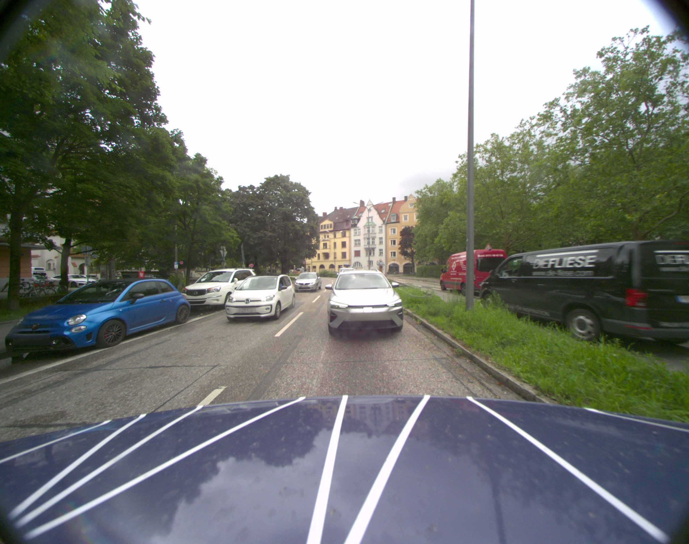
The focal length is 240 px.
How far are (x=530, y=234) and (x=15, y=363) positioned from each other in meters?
33.3

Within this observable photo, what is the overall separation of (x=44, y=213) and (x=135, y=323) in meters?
10.4

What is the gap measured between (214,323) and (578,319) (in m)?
9.62

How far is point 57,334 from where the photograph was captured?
4.61m

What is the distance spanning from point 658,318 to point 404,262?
70.1 m

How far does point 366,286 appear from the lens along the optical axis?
7295 mm

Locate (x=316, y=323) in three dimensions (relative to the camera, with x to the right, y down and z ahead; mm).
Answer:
(-940, 1557, 7764)

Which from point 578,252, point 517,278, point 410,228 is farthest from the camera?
point 410,228

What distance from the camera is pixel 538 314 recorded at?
574 cm

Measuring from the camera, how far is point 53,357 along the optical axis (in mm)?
4528

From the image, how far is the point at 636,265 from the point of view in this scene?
3.95 m

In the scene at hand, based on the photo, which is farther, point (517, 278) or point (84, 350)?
point (517, 278)

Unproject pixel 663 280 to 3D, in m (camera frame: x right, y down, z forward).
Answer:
(4.76, 0.08, 3.63)

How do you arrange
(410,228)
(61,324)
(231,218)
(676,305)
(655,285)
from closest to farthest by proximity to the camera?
(676,305) < (655,285) < (61,324) < (231,218) < (410,228)

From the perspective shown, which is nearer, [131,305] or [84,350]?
[84,350]

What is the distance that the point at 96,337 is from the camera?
500 centimetres

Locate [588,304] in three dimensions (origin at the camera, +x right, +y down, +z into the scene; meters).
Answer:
(4.59, 0.57, 4.57)

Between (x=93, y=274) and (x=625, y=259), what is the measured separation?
202ft

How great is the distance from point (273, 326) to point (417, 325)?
4.32 metres

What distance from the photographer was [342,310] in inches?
205

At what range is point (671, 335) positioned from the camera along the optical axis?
11.2ft

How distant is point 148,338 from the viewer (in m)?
6.57

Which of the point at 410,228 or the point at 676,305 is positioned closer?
the point at 676,305
